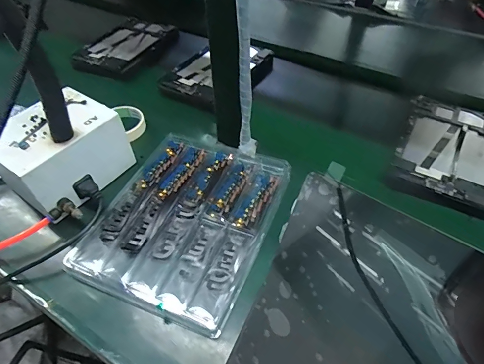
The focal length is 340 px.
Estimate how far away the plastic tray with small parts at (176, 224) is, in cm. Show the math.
Opposite edges: (218, 144), (145, 310)
True size ≈ 26.3 cm
Size in pixels = √((218 − 145)² + (310 − 144)²) = 181 px
Depth = focal length × true size ÷ size in pixels = 340 × 26.3 ÷ 181 = 49.4 cm
